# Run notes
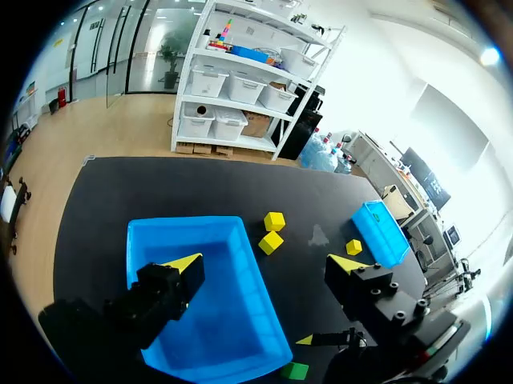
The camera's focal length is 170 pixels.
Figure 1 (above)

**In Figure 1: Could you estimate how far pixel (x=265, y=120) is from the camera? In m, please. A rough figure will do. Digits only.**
1.63

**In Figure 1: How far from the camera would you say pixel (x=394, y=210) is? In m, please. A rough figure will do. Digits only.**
1.54

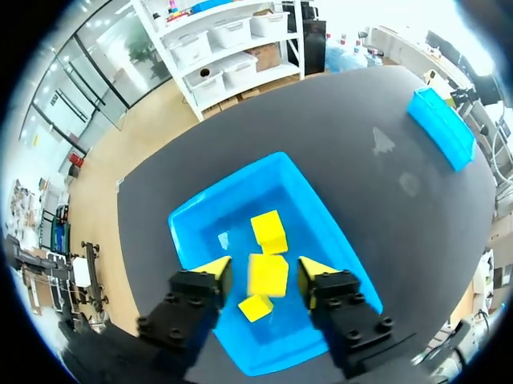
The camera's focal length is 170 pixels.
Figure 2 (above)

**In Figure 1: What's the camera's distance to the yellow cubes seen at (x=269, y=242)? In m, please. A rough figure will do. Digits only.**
0.30

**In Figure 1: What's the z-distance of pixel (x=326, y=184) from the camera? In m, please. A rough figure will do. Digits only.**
0.58

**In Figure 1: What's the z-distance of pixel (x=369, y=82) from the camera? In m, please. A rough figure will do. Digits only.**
1.95

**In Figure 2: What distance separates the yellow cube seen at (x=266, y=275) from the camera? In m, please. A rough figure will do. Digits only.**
0.12

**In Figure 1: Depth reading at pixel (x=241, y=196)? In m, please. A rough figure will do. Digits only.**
0.38

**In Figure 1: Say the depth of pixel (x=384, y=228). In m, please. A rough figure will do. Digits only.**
0.51

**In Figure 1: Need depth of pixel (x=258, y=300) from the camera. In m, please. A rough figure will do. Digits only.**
0.20

